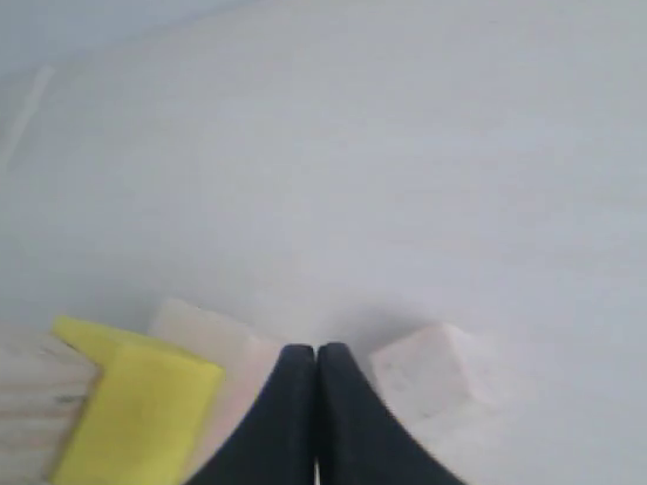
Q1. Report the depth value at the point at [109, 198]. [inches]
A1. Maybe 22.8in.

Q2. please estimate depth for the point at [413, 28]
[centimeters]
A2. I'd say 40.1cm.

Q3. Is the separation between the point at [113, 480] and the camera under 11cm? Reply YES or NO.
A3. NO

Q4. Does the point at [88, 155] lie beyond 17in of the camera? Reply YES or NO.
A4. YES

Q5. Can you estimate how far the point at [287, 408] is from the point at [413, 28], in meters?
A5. They're about 0.363m apart.

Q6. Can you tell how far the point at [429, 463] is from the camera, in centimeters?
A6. Roughly 7.6cm.

